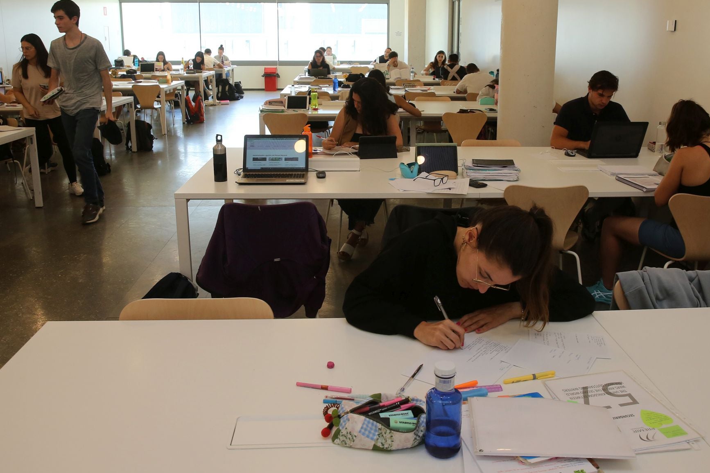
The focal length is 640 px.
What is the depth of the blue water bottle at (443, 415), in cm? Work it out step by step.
Opposite edges: (445, 362), (442, 458)
True size ≈ 19.6 cm
Size in the image = √((445 - 442)² + (458 - 362)²) = 96 px
Depth = focal length × true size / size in the image = 640 × 19.6 / 96 = 130.7 cm
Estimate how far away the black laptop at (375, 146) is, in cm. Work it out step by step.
Opposite edges: (358, 147), (397, 147)
True size ≈ 25.6 cm
Size in the image = 397 - 358 = 39 px
Depth = focal length × true size / size in the image = 640 × 25.6 / 39 = 420.1 cm
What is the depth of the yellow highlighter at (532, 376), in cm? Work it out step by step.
Opposite edges: (502, 382), (555, 373)
True size ≈ 13.3 cm
Size in the image = √((555 - 502)² + (382 - 373)²) = 54 px
Depth = focal length × true size / size in the image = 640 × 13.3 / 54 = 157.6 cm
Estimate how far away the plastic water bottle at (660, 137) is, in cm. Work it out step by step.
Opposite edges: (662, 121), (659, 153)
True size ≈ 24.0 cm
Size in the image = √((662 - 659)² + (153 - 121)²) = 32 px
Depth = focal length × true size / size in the image = 640 × 24.0 / 32 = 480.0 cm
